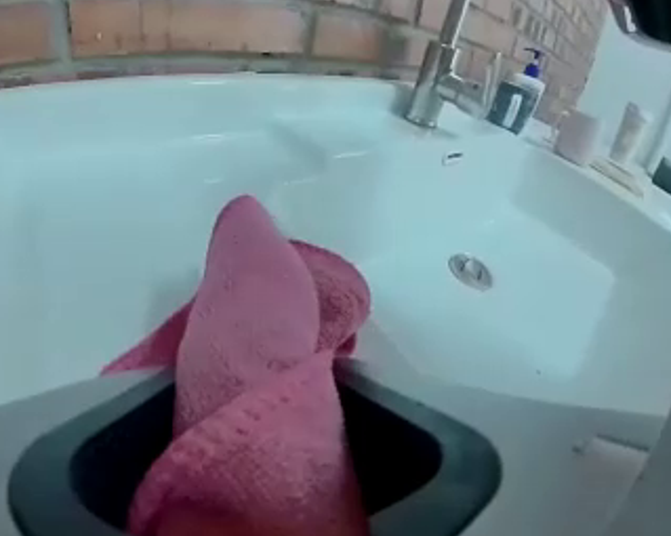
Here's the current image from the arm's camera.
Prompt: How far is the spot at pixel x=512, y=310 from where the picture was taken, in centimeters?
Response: 40.4 cm

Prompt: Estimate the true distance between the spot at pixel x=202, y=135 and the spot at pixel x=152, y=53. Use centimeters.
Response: 9.0 cm

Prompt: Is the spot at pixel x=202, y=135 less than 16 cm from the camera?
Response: No

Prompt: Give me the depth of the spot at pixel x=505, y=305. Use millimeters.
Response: 405 mm

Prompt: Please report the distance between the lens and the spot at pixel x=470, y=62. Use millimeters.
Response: 515 mm

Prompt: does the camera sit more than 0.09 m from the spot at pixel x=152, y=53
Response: Yes

